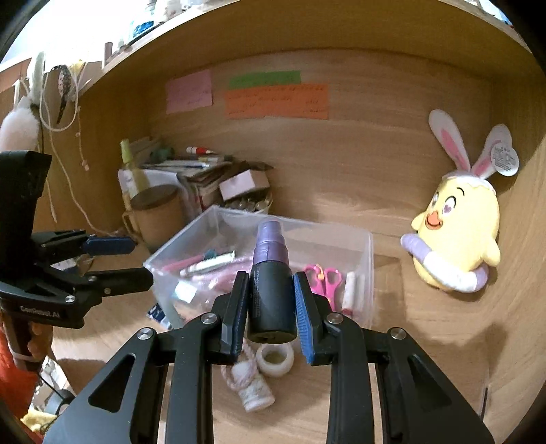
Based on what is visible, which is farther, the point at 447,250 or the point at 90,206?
the point at 90,206

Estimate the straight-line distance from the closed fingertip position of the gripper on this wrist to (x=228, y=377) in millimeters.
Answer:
118

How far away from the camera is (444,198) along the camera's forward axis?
218mm

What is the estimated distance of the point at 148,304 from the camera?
0.266m

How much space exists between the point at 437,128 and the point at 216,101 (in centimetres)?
42.3

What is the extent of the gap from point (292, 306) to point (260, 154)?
0.362 meters

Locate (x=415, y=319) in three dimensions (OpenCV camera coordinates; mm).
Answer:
(199, 125, 216)

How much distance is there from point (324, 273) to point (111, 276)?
26.8cm

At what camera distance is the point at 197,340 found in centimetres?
6.4

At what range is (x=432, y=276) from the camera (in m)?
0.221

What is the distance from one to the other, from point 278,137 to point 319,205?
157 millimetres

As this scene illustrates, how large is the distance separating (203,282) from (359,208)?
1.007ft

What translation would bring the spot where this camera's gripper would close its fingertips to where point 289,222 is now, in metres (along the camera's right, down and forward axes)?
(0.029, -0.043, 0.177)

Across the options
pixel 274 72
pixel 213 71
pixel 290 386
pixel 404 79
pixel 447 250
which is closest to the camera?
pixel 290 386

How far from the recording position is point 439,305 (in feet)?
0.729

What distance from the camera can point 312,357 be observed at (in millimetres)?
65

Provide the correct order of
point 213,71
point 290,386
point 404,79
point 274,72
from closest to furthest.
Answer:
point 290,386 < point 404,79 < point 274,72 < point 213,71

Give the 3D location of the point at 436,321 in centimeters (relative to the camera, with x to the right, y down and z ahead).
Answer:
(23.5, 13.1, 20.2)

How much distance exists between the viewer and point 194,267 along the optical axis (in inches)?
10.94

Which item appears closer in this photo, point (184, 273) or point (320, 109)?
point (184, 273)

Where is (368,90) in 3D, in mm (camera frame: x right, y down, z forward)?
(166, -226, 266)

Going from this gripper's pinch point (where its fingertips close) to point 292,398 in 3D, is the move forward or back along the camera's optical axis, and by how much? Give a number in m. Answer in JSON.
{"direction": "forward", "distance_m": 0.031}

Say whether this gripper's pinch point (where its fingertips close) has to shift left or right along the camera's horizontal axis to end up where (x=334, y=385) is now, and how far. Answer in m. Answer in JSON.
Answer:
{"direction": "right", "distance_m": 0.019}

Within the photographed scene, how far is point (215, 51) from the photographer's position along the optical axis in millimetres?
284

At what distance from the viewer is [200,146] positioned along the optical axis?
0.451m

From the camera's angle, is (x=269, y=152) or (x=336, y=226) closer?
(x=336, y=226)

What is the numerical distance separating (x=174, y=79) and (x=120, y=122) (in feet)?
0.564
